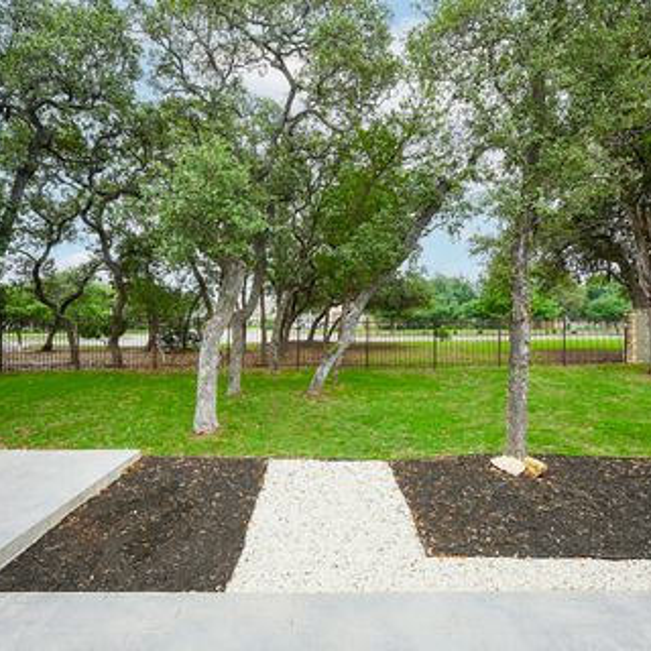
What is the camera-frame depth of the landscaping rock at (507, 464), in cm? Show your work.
Edge pixels: (490, 458), (524, 471)
True size across the view ≈ 40.5 cm
Size in pixels = √((524 - 490)² + (471 - 458)²) = 36 px
Focal length ≈ 490 px
Depth = focal length · true size / size in pixels = 490 · 40.5 / 36 = 551.2 cm
